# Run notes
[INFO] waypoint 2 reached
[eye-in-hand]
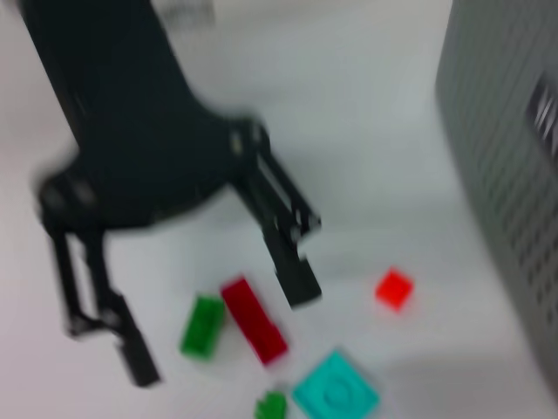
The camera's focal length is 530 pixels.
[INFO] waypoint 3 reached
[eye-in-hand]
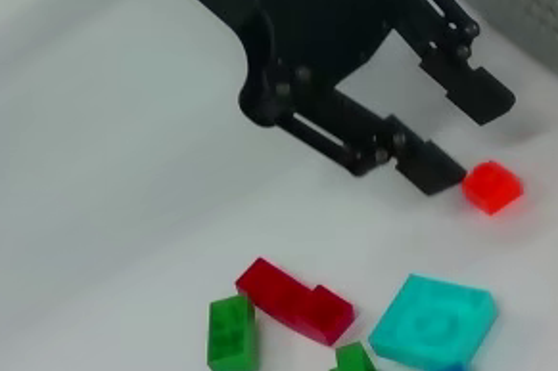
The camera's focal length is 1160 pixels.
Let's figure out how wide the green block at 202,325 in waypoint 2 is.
0.7 inches
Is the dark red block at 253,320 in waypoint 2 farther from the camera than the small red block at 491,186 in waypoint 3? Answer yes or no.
No
